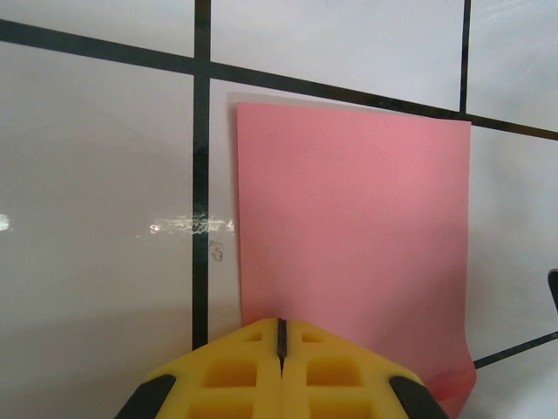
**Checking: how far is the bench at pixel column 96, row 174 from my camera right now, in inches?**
About 2.9 in.

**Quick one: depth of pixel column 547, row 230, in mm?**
It's roughly 165 mm from the lens.

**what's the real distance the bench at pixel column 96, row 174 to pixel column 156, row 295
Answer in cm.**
3.0 cm

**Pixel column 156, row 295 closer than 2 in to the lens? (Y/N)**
N

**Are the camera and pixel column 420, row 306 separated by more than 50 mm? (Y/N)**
Y

